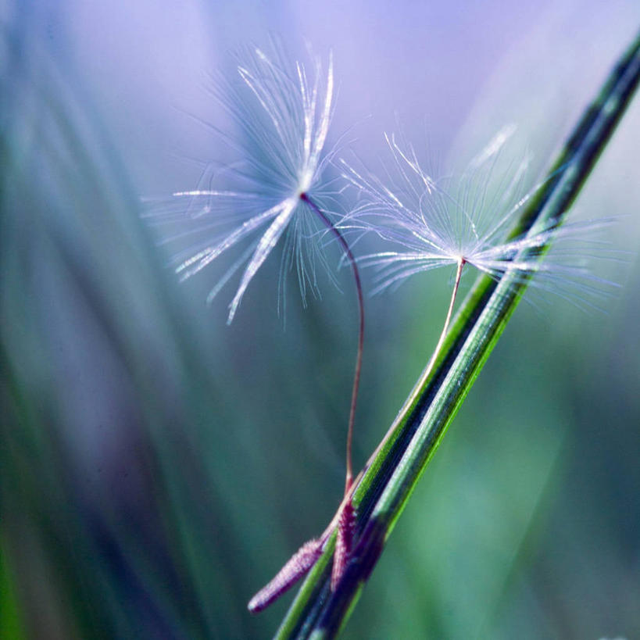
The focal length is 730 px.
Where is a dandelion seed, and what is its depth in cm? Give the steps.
Position in the image: (273, 212)
Edges: (262, 52), (305, 572)
Apparent size = sqrt((305 - 262)^2 + (572 - 52)^2) = 522 px
Actual size: about 1.8 cm
Distance = focal length * actual size / apparent size = 730 * 1.8 / 522 = 2.5 cm
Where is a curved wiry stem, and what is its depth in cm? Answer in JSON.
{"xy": [361, 331], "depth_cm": 1.9}
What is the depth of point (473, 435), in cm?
3.4
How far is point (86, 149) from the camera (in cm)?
3.3
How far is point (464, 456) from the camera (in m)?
0.034
